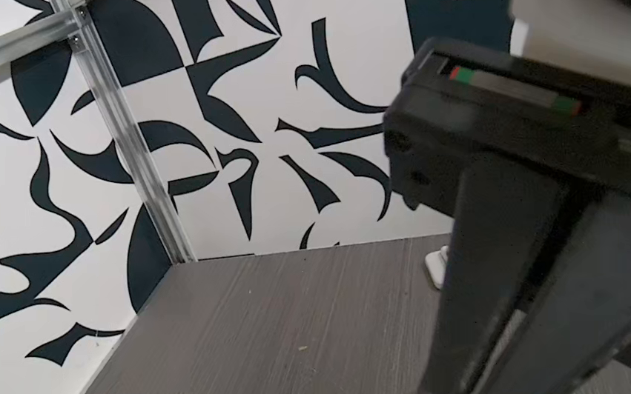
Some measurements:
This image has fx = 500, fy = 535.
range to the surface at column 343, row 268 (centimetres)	71
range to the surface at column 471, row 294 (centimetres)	11
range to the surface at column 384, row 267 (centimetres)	69
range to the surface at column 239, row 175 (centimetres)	83
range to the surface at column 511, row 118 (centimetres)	12
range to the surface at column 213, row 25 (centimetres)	73
